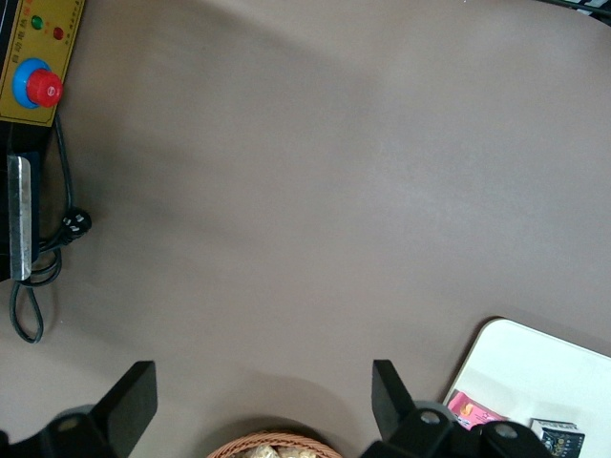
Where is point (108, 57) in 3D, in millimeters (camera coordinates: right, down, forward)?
(-259, -228, 476)

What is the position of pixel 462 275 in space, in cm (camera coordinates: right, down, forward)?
(21.5, 5.7, 51.4)

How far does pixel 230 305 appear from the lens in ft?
1.749

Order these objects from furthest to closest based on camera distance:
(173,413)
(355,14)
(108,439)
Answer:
1. (173,413)
2. (355,14)
3. (108,439)

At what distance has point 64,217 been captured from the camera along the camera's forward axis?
0.504 metres

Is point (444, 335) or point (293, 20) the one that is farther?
point (444, 335)

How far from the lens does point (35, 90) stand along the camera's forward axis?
0.413 meters

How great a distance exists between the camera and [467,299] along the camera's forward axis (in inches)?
20.43

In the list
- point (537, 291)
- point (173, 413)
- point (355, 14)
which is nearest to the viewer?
point (355, 14)

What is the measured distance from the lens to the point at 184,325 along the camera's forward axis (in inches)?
21.27

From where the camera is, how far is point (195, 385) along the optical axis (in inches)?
21.92

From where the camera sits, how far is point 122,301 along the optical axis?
1.760ft

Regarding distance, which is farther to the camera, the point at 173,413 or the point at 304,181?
the point at 173,413

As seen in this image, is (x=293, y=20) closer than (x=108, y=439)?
No

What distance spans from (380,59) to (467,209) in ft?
0.746

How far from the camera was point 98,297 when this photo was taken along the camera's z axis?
21.17 inches

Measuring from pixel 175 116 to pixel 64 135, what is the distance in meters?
0.154

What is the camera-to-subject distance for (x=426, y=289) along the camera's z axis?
51.9 cm

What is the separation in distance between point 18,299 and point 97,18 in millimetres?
409

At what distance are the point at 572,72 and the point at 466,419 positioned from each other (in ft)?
1.664

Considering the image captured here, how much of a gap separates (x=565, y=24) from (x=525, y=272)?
0.318 meters

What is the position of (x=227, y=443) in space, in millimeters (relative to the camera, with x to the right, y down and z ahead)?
(-123, 320, 562)

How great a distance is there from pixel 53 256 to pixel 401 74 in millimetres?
541
